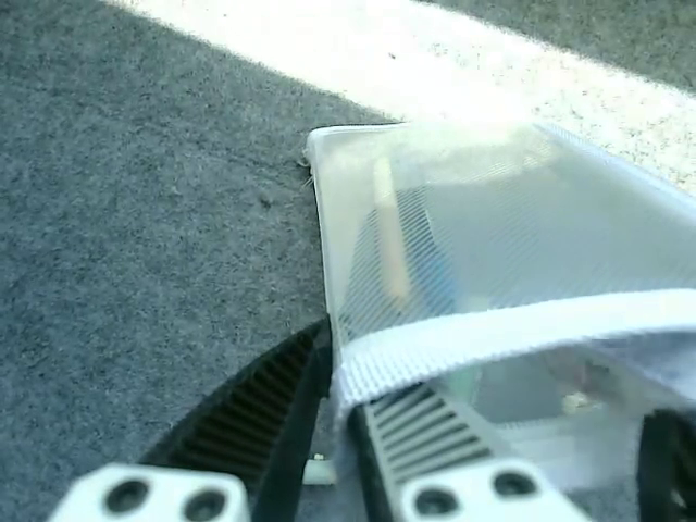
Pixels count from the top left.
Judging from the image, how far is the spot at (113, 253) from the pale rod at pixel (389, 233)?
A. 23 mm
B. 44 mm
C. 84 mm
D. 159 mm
D.
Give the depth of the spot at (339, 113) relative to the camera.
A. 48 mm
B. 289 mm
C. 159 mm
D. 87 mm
B.
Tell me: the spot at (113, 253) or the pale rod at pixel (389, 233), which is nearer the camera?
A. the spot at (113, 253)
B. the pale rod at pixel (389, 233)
B.
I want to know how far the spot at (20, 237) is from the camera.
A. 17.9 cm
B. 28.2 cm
B.
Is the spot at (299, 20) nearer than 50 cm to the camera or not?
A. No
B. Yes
B.
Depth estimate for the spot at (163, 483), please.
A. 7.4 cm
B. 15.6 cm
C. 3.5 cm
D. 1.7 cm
A.
